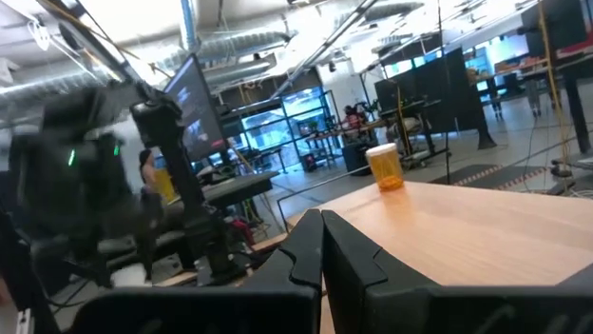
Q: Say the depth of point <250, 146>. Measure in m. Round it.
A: That's 5.0 m.
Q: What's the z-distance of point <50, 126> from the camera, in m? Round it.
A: 0.3 m.
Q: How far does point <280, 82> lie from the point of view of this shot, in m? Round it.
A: Point <280, 82> sits about 5.0 m away.
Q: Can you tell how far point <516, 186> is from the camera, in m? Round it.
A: Roughly 2.6 m.
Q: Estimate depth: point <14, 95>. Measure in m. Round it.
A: About 3.6 m from the camera.
